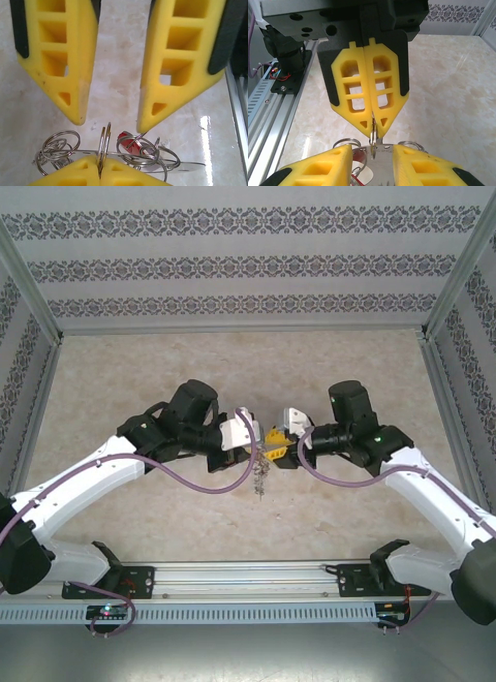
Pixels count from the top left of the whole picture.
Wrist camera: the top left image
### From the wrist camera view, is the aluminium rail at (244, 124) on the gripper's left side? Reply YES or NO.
NO

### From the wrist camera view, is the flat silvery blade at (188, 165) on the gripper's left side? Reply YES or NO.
NO

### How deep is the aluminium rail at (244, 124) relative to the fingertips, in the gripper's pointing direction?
Looks like 18.0 centimetres.

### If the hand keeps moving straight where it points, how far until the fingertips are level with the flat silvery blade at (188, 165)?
14.2 centimetres forward.

